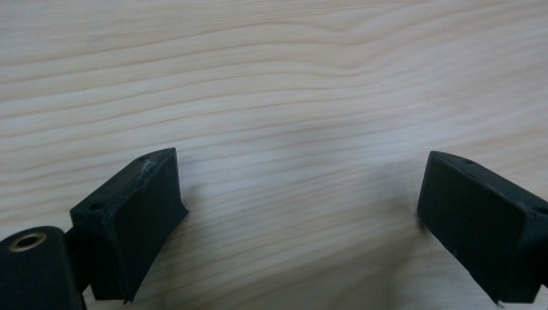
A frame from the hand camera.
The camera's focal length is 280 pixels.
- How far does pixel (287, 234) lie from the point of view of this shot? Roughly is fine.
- 9 cm.
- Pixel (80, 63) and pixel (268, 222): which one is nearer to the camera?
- Pixel (268, 222).
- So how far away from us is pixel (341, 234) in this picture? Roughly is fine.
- 10 cm.
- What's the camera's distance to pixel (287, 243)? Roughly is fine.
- 9 cm.
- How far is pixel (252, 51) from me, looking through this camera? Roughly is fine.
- 13 cm.
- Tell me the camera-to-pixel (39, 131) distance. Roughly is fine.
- 11 cm.
